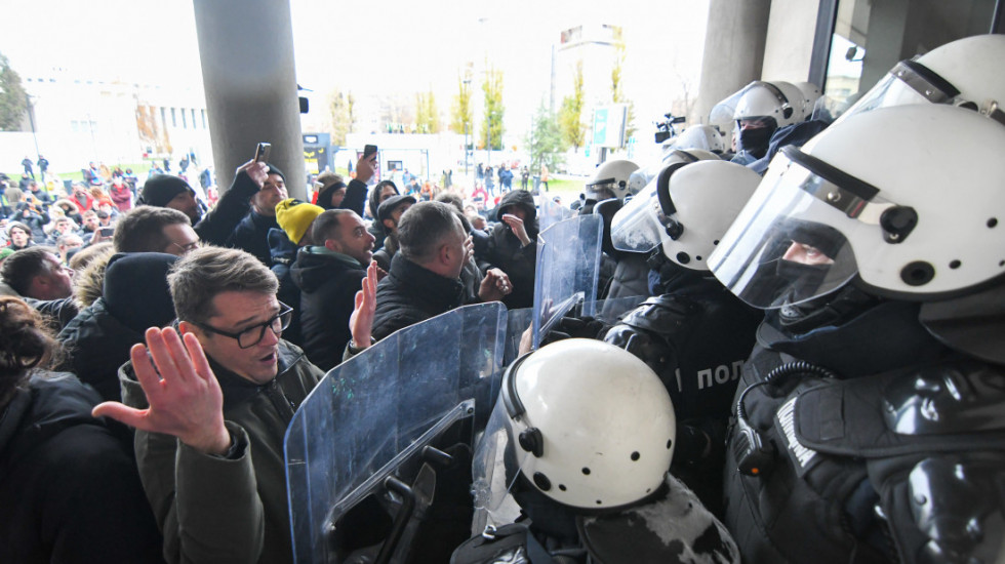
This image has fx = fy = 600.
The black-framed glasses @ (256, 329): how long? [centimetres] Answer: roughly 16.8 cm
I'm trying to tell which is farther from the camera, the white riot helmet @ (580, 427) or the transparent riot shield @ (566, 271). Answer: the transparent riot shield
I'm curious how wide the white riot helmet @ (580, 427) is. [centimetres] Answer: roughly 27.1 cm
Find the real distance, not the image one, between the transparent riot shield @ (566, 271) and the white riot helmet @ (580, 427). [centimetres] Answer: roughly 75.6 cm
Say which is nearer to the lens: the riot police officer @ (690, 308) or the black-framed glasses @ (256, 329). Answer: the black-framed glasses
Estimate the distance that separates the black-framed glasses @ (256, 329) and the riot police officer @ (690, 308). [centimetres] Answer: roughly 86.1 cm
